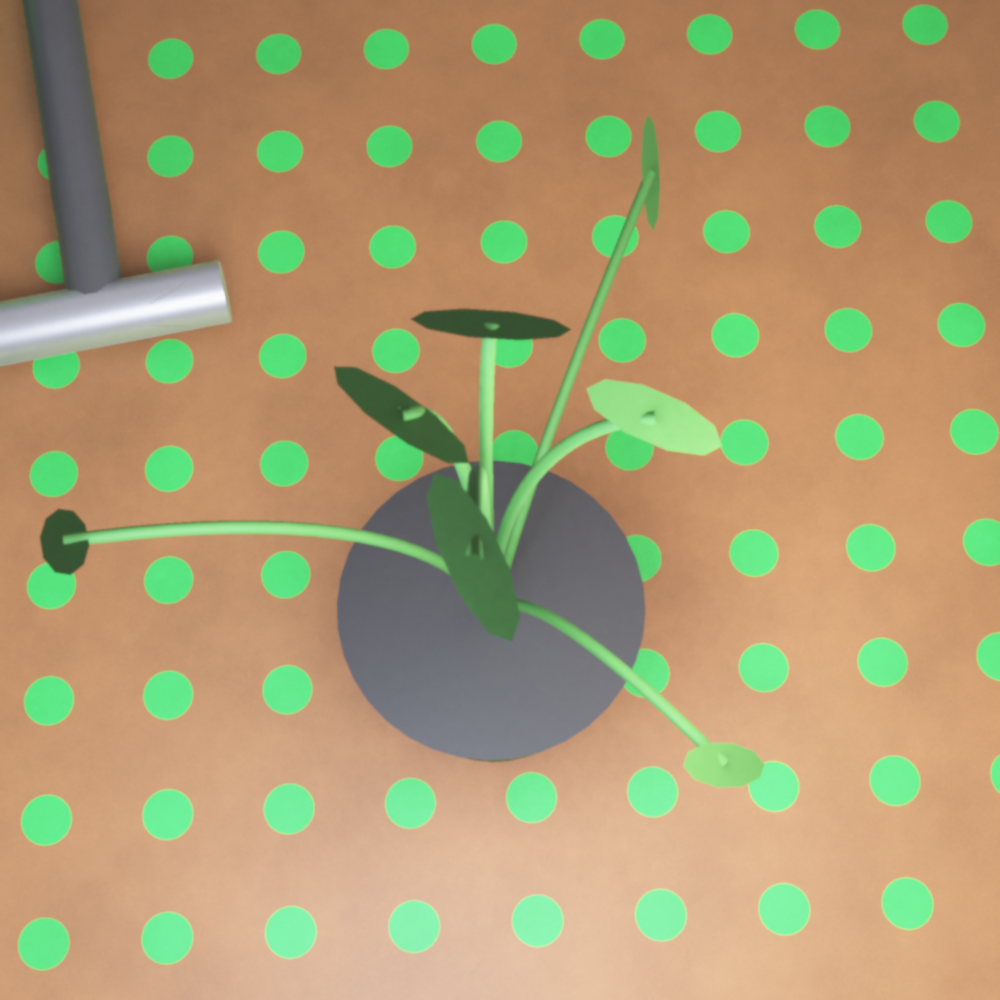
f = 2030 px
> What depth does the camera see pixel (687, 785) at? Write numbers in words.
eighty-two centimetres
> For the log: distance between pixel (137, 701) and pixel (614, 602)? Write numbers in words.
twenty-two centimetres
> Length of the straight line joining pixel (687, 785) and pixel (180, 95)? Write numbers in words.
thirty-eight centimetres
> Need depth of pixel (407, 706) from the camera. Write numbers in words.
seventy-three centimetres
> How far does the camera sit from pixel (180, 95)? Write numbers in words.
ninety-one centimetres
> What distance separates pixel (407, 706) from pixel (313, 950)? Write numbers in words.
thirteen centimetres
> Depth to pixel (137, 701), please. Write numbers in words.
eighty-three centimetres
